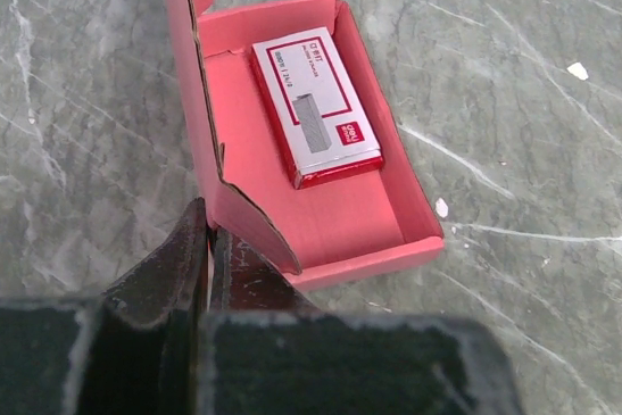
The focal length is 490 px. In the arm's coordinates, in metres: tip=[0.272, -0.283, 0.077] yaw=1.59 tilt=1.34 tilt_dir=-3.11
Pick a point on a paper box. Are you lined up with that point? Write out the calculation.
Paper box: pixel (348, 230)
Going straight down, the gripper lands at: (231, 263)
Error right in the image ≈ 0.050 m
Error up in the image ≈ 0.013 m
Image right, in the arm's axes = (cos(yaw), sin(yaw)) = (cos(1.59), sin(1.59)) = (-0.019, 1.000)
Image up, in the arm's axes = (-sin(yaw), cos(yaw)) = (-1.000, -0.019)
Move = error right × image right + error up × image up = 0.050 × (-0.019, 1.000) + 0.013 × (-1.000, -0.019) = (-0.014, 0.050) m
Goal = tip + move = (0.272, -0.283) + (-0.014, 0.050) = (0.258, -0.233) m
Length of the move = √((-0.014)² + 0.050²) = 0.052 m
Lined up (within 0.02 m)? 0.052 ≥ 0.02, so no
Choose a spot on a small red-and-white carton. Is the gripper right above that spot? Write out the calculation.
Small red-and-white carton: pixel (329, 144)
Going straight down, the gripper lands at: (231, 263)
Error right in the image ≈ 0.043 m
Error up in the image ≈ 0.045 m
Image right, in the arm's axes = (cos(yaw), sin(yaw)) = (cos(1.59), sin(1.59)) = (-0.019, 1.000)
Image up, in the arm's axes = (-sin(yaw), cos(yaw)) = (-1.000, -0.019)
Move = error right × image right + error up × image up = 0.043 × (-0.019, 1.000) + 0.045 × (-1.000, -0.019) = (-0.046, 0.042) m
Goal = tip + move = (0.272, -0.283) + (-0.046, 0.042) = (0.226, -0.241) m
Length of the move = √((-0.046)² + 0.042²) = 0.062 m
Lined up (within 0.02 m)? 0.062 ≥ 0.02, so no
